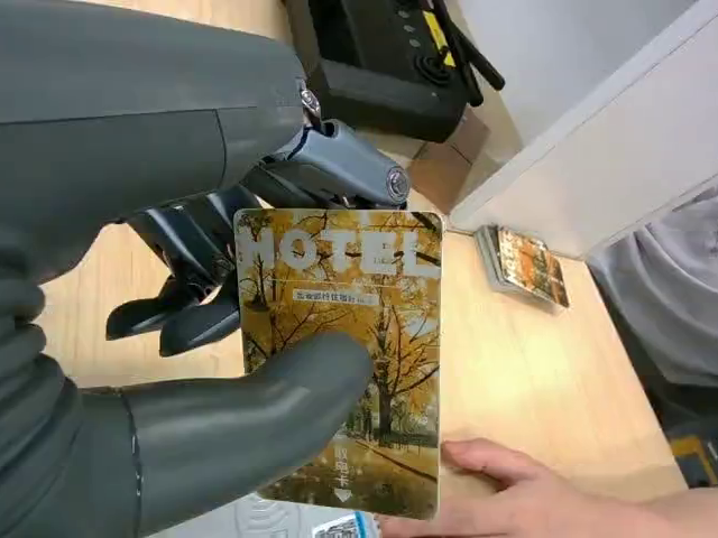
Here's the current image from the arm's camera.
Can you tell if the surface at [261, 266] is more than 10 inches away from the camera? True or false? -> False
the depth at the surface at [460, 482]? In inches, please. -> Depth: 11 inches.
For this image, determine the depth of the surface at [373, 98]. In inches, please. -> That's 14 inches.
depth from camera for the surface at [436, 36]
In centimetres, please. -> Its depth is about 41 centimetres.
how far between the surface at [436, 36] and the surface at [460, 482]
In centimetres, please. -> Close to 35 centimetres.
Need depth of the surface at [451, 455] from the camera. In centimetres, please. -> Close to 27 centimetres.
